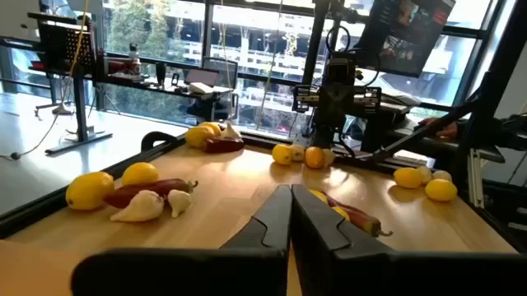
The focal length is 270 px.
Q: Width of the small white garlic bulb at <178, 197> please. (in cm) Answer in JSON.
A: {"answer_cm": 3.0}
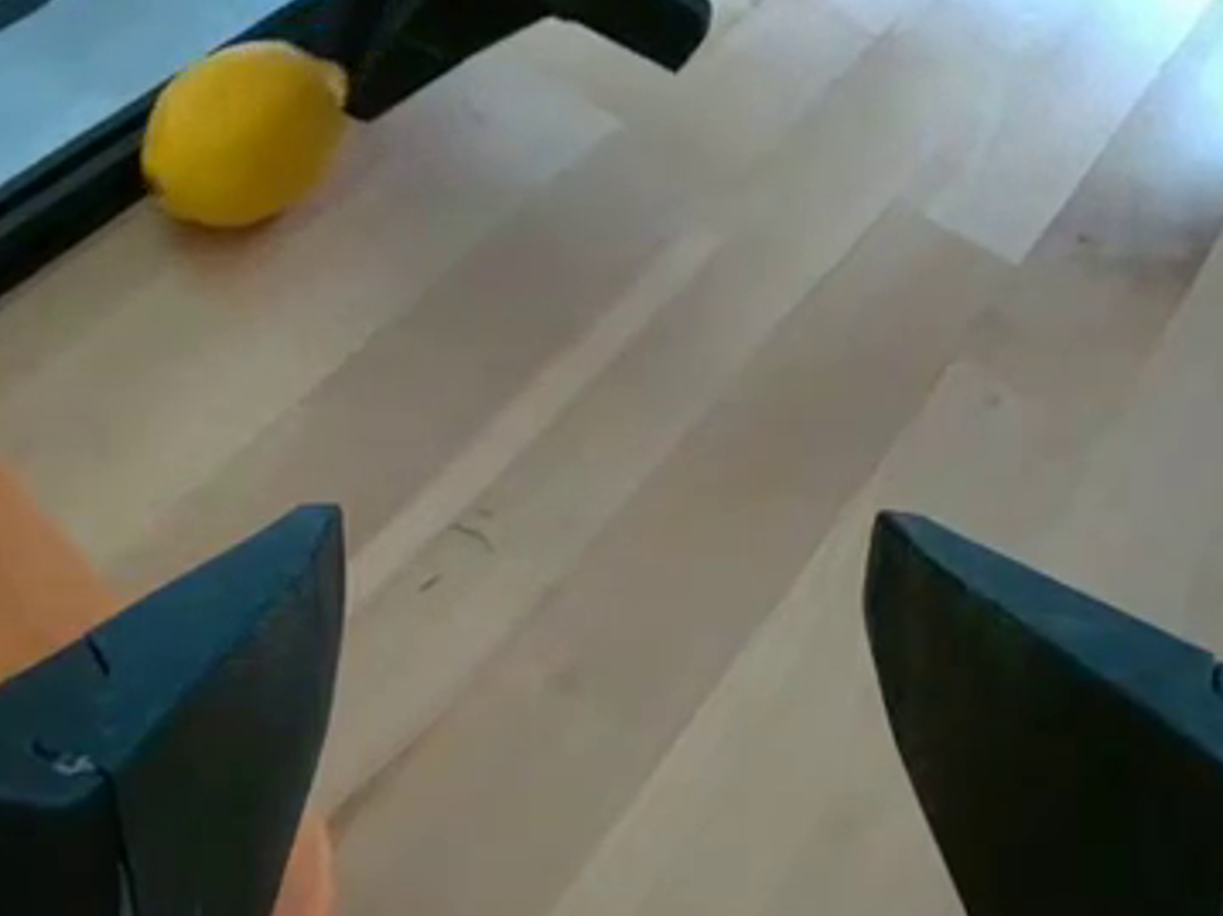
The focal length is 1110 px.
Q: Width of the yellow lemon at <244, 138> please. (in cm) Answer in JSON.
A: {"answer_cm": 6.2}
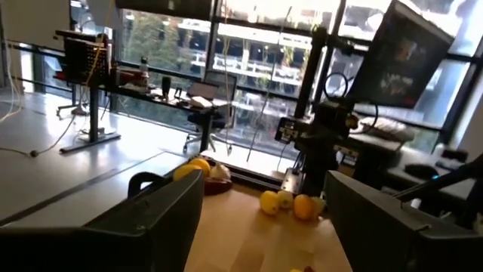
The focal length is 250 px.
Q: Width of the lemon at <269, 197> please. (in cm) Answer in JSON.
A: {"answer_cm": 4.5}
